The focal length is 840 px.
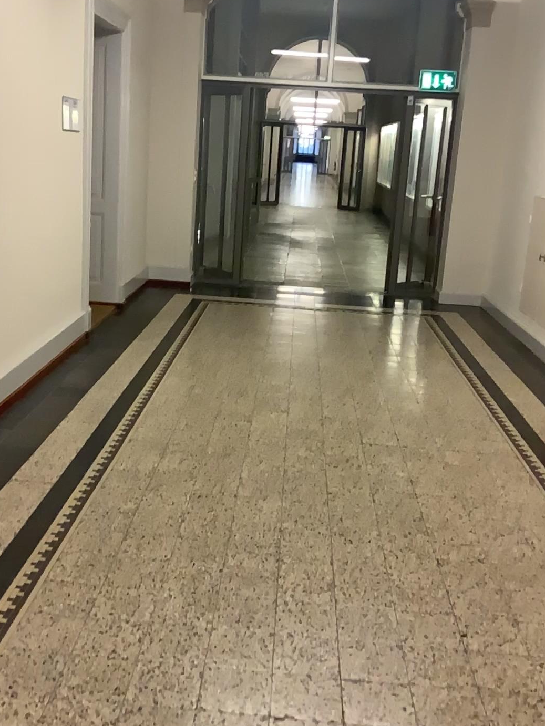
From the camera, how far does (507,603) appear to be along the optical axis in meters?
2.98

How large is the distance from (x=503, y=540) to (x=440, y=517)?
288 mm

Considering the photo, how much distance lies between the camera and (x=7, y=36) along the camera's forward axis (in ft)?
13.8

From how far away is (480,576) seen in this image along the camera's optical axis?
316 centimetres

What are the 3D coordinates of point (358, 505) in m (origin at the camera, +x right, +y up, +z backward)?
(0.37, -0.62, -3.70)

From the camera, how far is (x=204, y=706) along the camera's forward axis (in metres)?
2.34

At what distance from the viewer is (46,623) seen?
2.67m

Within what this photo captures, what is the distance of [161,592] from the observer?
2.90 meters

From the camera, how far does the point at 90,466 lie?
12.8 feet

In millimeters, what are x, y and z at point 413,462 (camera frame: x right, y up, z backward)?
(703, -493, -4252)

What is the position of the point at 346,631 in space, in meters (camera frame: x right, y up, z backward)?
(0.24, -0.86, -2.75)

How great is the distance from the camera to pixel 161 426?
14.7 ft

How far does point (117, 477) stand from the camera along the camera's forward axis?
3.79 meters
